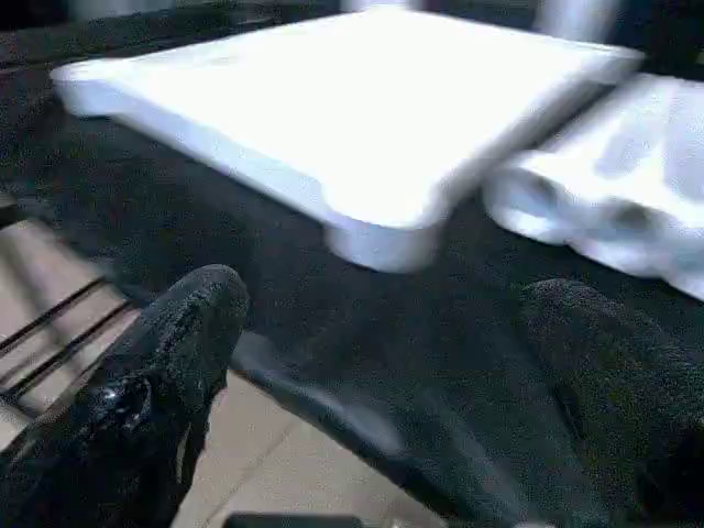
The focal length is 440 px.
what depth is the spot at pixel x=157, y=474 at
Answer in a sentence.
The z-distance from the camera to the spot at pixel x=157, y=474 is 0.066 m.
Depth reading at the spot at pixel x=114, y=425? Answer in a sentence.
The depth of the spot at pixel x=114, y=425 is 0.058 m.
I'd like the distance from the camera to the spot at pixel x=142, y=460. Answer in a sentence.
The spot at pixel x=142, y=460 is at a depth of 0.063 m.
